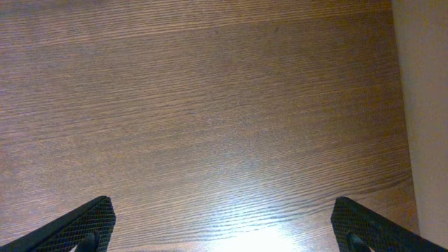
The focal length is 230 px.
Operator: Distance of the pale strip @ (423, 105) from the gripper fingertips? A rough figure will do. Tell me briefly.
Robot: Distance from the claw tips to the pale strip @ (423, 105) is estimated at 38 cm.
